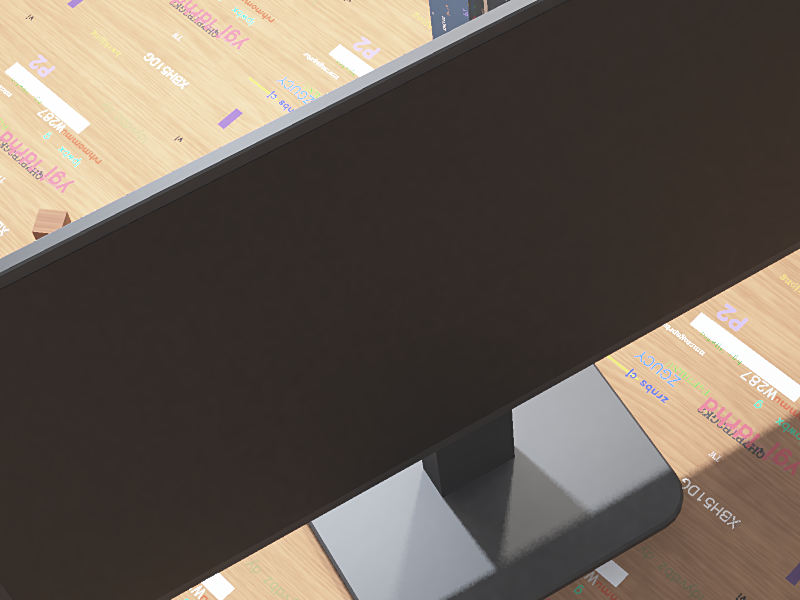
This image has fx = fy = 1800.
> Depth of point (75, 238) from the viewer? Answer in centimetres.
74.6 cm
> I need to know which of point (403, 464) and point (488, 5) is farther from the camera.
point (488, 5)
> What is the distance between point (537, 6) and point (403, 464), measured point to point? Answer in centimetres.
36.7 cm
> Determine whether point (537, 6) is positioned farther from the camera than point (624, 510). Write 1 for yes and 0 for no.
0
